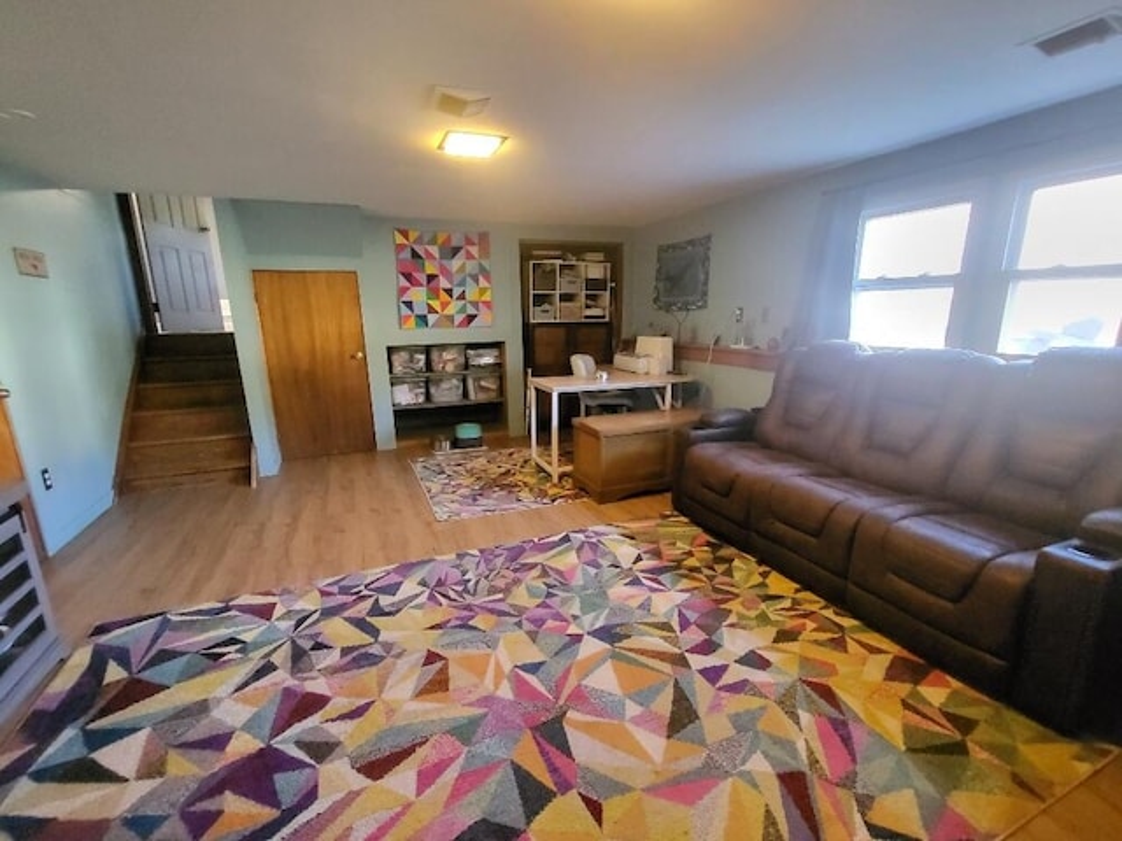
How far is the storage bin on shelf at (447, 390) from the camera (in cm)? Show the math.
Opposite edges: (427, 388), (463, 388)
Real size: about 38.0 cm
Size in pixels = 463 - 427 = 36 px
Focal length: about 490 px
Distance from the camera = focal length * real size / size in pixels = 490 * 38.0 / 36 = 517.2 cm
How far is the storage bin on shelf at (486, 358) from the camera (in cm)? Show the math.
Opposite edges: (466, 357), (501, 356)
Real size: about 37.9 cm
Size in pixels = sqrt((501 - 466)^2 + (357 - 356)^2) = 35 px
Distance from the camera = focal length * real size / size in pixels = 490 * 37.9 / 35 = 530.6 cm
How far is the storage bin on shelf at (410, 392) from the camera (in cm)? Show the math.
Opposite edges: (391, 392), (426, 392)
Real size: about 36.1 cm
Size in pixels = 426 - 391 = 35 px
Distance from the camera = focal length * real size / size in pixels = 490 * 36.1 / 35 = 505.4 cm
